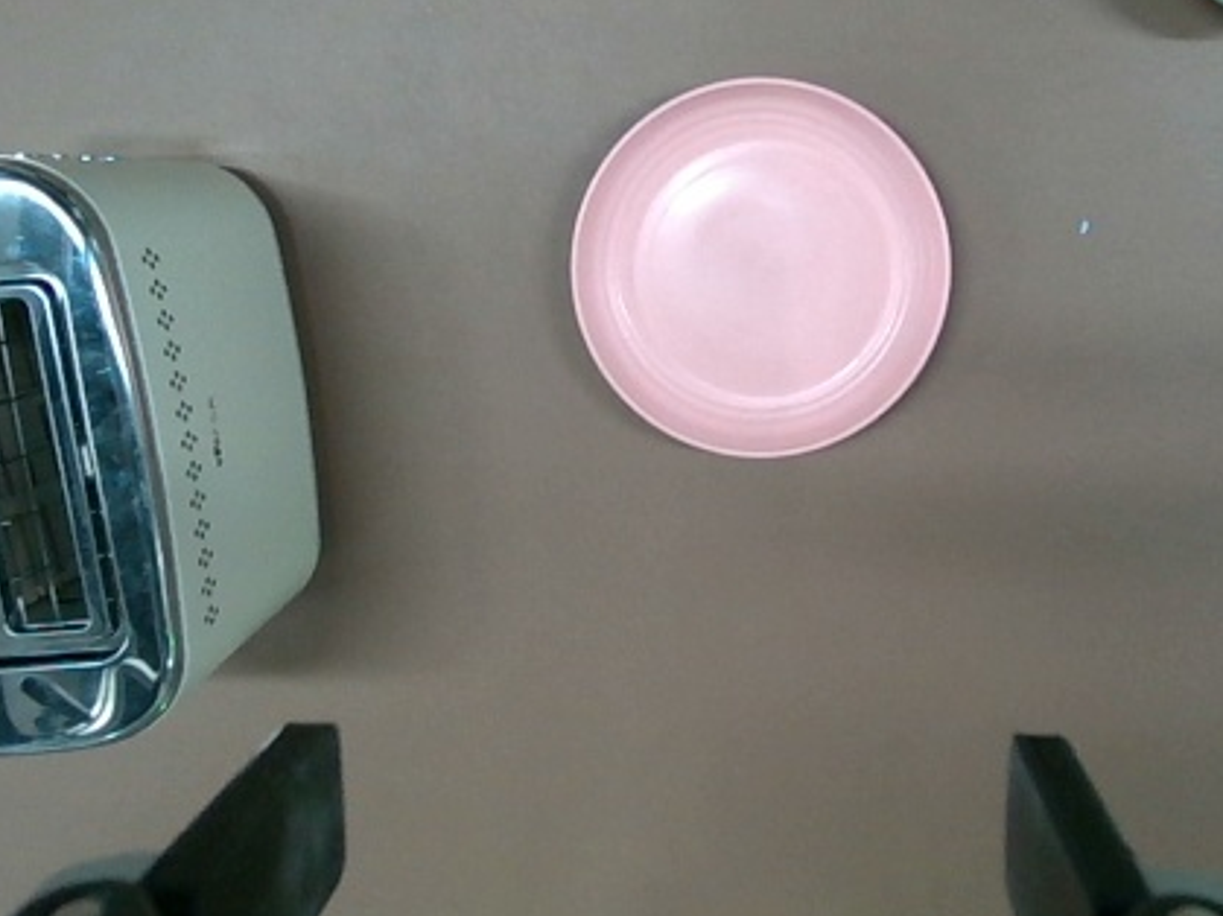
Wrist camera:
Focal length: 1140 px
Q: Which side of the toaster do I nudge, left or right, so it ends up farther from the middle of the image?
a. right b. left
A: a
Q: Which side should I shove the toaster from, right or left, so it slides out of the frame across the closer side edge?
a. left b. right
A: b
